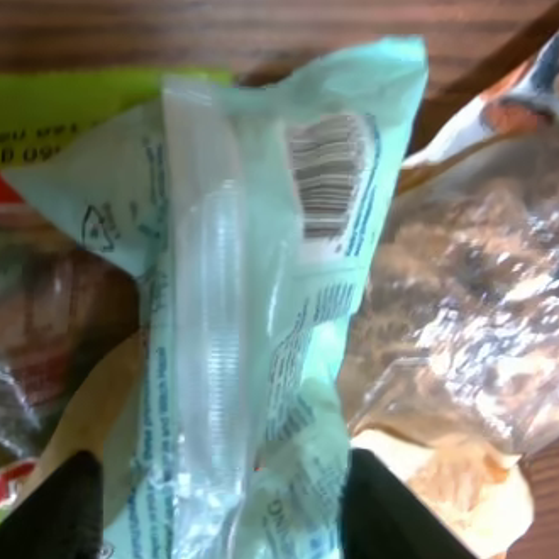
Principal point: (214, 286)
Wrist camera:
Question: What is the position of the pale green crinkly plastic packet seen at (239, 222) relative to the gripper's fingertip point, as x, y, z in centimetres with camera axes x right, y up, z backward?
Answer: (0.5, 4.4, 0.5)

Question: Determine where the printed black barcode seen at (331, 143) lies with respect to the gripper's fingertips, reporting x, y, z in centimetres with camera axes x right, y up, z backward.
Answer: (2.2, 6.0, -0.4)

